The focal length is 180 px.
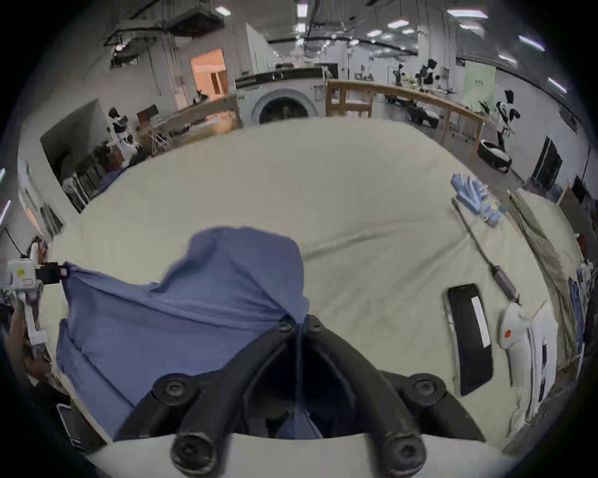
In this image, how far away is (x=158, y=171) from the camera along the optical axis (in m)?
0.541

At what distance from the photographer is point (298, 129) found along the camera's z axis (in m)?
0.588

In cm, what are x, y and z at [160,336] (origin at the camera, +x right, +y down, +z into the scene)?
(-19.5, 13.7, 17.5)

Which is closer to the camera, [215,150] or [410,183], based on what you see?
[410,183]

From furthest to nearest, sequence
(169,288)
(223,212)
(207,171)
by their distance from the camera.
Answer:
(207,171), (223,212), (169,288)

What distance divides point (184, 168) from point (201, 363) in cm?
56.7

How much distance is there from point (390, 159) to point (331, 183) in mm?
208

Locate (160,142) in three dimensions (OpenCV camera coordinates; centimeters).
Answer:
(-348.9, -243.6, 310.5)

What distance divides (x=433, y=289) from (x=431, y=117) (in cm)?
411.1

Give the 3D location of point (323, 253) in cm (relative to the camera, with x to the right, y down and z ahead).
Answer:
(3.2, 1.9, 22.6)

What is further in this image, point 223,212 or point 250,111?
point 250,111

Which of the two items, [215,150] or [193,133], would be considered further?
[193,133]

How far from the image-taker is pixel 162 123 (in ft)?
2.975

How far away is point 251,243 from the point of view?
23.2 centimetres

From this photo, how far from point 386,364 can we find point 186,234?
346mm

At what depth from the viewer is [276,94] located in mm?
886

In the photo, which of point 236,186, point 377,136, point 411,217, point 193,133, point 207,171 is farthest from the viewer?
point 193,133

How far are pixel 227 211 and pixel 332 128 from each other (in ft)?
1.669

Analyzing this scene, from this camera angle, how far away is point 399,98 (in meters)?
3.787

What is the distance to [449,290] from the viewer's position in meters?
0.163

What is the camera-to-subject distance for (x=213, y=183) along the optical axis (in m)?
0.376

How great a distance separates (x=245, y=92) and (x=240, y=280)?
1.225 meters

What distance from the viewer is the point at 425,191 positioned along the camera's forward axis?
29.8 centimetres
